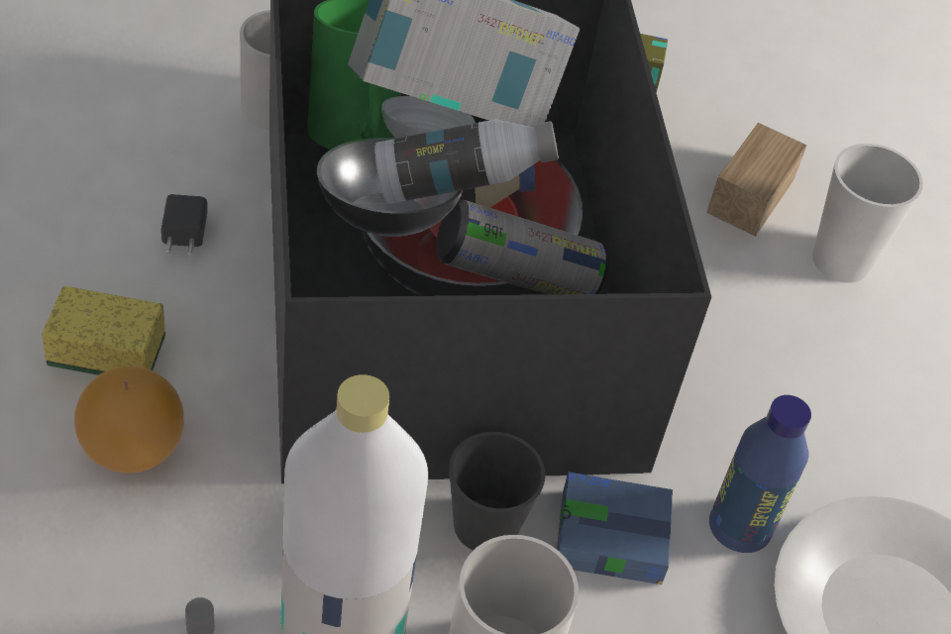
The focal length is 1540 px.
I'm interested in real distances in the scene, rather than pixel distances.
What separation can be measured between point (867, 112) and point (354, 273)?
0.582 m

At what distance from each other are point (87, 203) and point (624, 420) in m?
0.532

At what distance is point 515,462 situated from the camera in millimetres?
1183

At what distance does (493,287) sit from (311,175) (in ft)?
0.845

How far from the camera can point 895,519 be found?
1232mm

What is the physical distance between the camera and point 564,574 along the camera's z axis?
1067 millimetres

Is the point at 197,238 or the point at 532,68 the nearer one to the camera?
the point at 532,68

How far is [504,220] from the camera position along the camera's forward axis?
3.985 feet

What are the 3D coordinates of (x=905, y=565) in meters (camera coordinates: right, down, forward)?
(0.341, 0.197, 1.220)

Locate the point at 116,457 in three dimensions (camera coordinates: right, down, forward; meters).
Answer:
(-0.270, 0.105, 1.156)

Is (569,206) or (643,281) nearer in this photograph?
(643,281)

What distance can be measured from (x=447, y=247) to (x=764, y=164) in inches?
15.02

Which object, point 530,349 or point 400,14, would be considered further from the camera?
point 400,14

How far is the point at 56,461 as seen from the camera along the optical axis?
1.201 m

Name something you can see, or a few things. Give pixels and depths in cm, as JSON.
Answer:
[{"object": "bottle", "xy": [352, 518], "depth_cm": 91.3}, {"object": "charger", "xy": [183, 221], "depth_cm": 134.6}]

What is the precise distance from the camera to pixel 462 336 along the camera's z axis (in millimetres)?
1092

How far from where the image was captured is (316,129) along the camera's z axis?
1329mm

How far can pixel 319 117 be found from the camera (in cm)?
132.0
